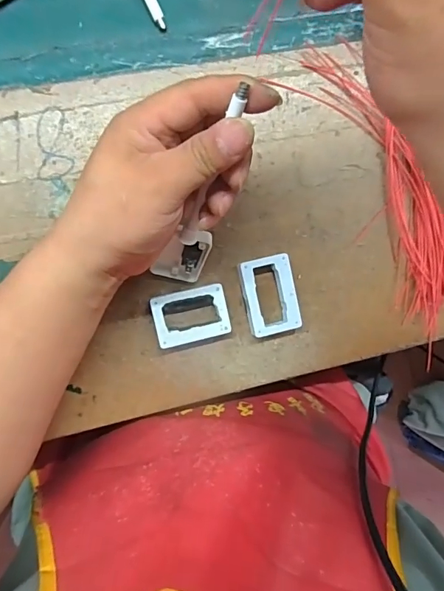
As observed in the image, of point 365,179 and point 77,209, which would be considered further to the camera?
point 365,179

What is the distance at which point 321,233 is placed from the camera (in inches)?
14.15

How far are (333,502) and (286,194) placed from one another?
23.6 centimetres

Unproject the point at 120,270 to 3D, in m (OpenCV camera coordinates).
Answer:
(-0.061, -0.015, 0.260)

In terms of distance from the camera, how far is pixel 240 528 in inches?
9.17

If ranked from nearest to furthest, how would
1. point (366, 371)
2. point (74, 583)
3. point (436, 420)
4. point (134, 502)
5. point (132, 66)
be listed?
point (74, 583)
point (134, 502)
point (132, 66)
point (366, 371)
point (436, 420)

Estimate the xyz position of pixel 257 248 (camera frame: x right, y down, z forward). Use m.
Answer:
(0.029, -0.038, 0.351)

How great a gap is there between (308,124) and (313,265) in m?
0.115

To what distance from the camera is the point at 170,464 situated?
291 mm

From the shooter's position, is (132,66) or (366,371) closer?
(132,66)

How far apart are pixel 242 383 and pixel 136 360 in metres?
0.088

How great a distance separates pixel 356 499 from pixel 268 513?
9.2cm

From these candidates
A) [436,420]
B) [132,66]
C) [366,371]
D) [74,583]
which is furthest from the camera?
[436,420]

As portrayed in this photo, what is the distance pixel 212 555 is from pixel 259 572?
0.037 meters

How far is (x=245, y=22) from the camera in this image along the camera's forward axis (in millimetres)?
341

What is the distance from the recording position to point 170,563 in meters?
0.214

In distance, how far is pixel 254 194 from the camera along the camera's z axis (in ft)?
1.141

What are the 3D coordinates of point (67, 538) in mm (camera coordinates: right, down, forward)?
(-93, 146, 259)

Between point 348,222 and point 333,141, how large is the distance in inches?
2.64

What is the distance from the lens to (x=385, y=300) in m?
0.372

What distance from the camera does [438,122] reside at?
17.0 centimetres

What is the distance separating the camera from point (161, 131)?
233 millimetres

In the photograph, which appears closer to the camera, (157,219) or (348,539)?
(157,219)
